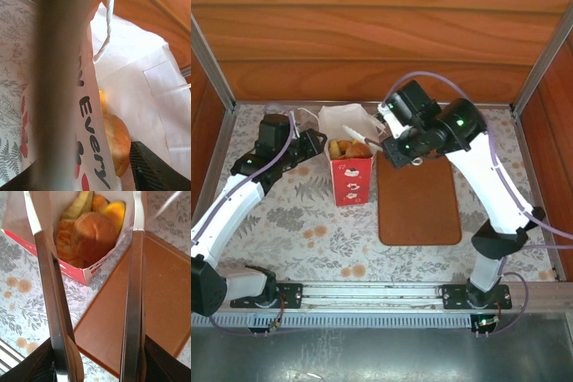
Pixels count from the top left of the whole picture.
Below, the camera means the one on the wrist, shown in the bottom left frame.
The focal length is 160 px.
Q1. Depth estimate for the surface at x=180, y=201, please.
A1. 45.6 centimetres.

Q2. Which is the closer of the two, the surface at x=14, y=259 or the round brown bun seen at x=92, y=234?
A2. The round brown bun seen at x=92, y=234.

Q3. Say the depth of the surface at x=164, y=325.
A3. 42.0 centimetres.

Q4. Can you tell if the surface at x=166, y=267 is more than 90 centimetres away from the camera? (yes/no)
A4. No.

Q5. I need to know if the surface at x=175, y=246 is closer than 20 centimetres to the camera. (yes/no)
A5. No.

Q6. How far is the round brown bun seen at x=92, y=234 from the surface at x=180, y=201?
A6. 35.8 centimetres.

